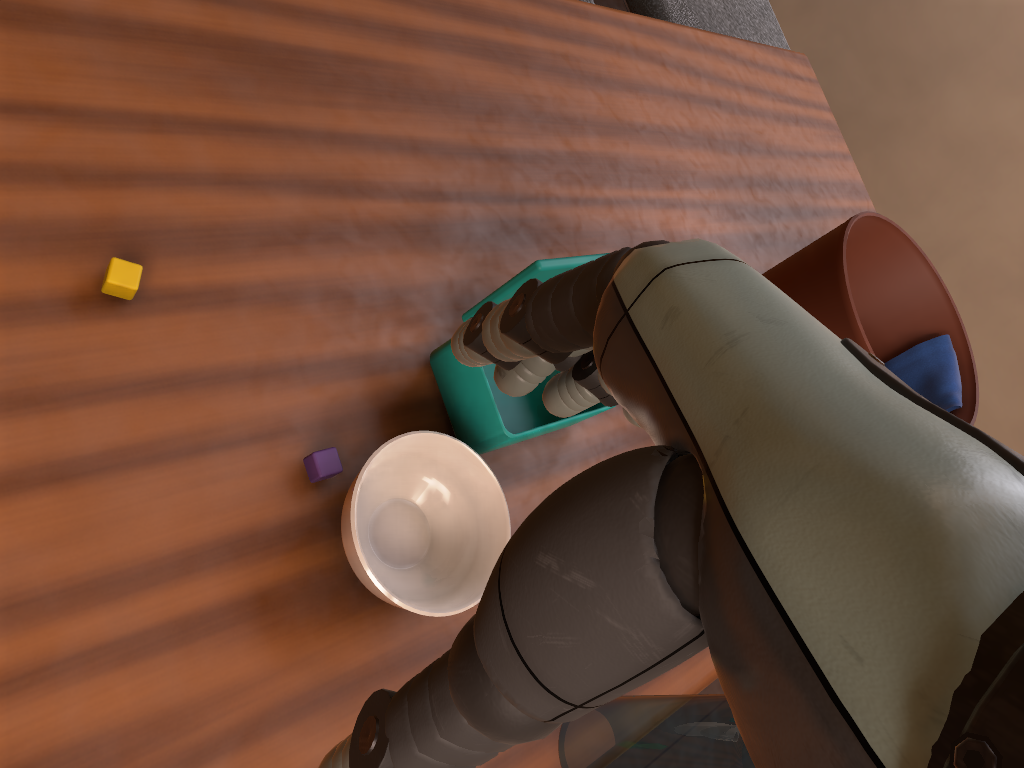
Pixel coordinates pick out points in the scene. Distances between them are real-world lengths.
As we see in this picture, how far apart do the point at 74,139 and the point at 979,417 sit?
2474 millimetres

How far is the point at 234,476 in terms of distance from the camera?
1.560 ft

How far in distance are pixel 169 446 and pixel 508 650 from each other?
40.4 cm

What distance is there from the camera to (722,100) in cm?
104.3

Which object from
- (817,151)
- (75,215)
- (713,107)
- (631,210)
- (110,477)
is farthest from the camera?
(817,151)

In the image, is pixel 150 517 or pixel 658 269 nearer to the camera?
pixel 658 269

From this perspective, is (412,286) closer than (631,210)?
Yes

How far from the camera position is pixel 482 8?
78.4cm

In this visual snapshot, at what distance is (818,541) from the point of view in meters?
0.077

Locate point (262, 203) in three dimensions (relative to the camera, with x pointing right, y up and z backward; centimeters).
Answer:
(-18.2, 13.2, -55.1)

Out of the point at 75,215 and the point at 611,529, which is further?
the point at 75,215

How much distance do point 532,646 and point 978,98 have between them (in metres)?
2.555

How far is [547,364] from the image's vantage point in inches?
8.72

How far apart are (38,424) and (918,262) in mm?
888

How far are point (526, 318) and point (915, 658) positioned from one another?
121mm

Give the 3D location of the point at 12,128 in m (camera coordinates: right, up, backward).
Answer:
(-0.305, 0.156, -0.462)

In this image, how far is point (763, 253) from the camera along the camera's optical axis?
38.37 inches

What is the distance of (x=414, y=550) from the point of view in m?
0.527

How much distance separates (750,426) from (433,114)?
655 mm

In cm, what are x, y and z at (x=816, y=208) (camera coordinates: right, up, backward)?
(44.9, 25.9, -111.3)

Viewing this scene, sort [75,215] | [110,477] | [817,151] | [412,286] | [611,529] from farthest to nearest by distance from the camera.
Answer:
[817,151], [412,286], [75,215], [110,477], [611,529]

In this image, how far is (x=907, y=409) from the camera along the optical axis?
0.292 ft

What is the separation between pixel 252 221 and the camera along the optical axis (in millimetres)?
541
